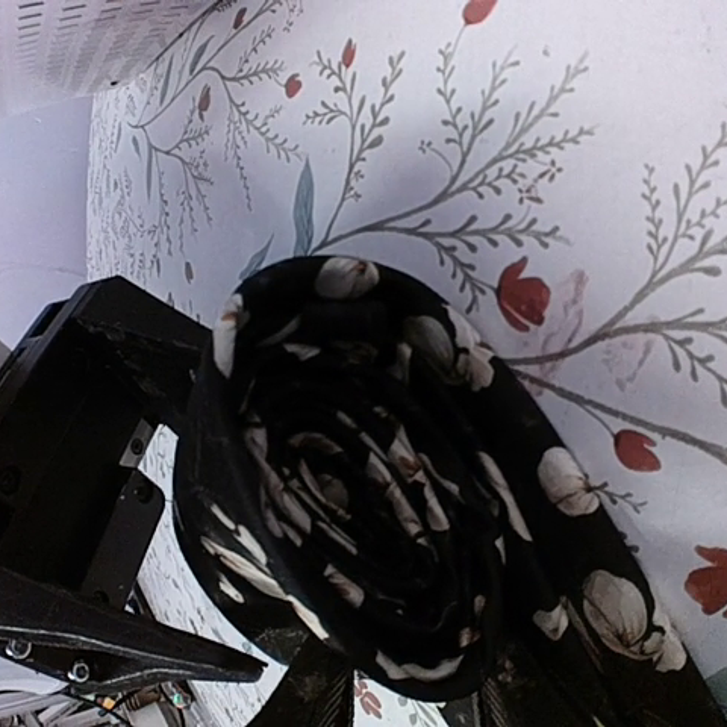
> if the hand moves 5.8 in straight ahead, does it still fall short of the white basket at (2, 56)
no
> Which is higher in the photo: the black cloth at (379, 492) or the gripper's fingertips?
The black cloth at (379, 492) is higher in the photo.
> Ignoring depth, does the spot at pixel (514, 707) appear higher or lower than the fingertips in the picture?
In the picture, the spot at pixel (514, 707) appears lower than the fingertips.
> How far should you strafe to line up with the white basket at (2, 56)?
About 5.7 in to the left, I think.
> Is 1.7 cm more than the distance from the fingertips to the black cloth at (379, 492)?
no
